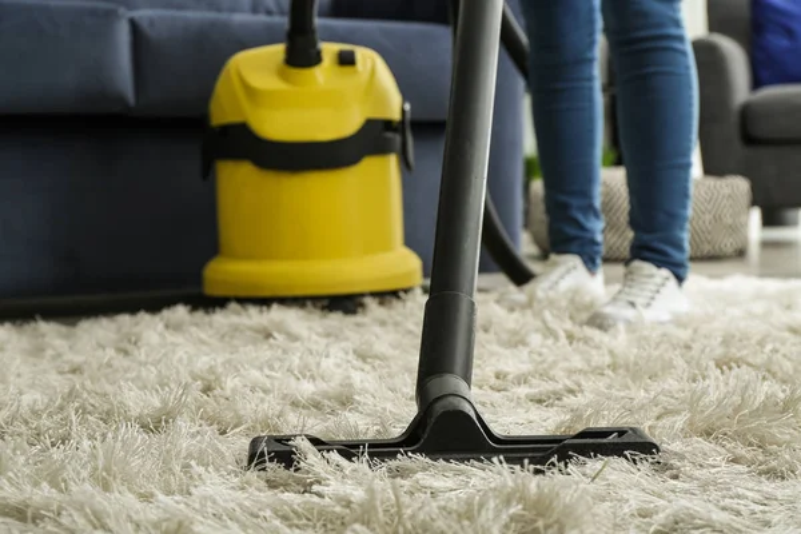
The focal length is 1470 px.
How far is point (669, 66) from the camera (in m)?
1.945
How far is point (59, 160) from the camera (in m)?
2.371
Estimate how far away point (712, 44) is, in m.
3.614
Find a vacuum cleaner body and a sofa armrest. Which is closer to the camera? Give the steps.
Vacuum cleaner body: at (310, 176), depth ~ 217.8 cm
Sofa armrest: at (721, 102), depth ~ 357.3 cm
Depths: 217.8 < 357.3
Answer: vacuum cleaner body
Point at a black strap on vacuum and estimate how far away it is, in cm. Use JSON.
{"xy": [307, 151], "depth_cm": 216.2}
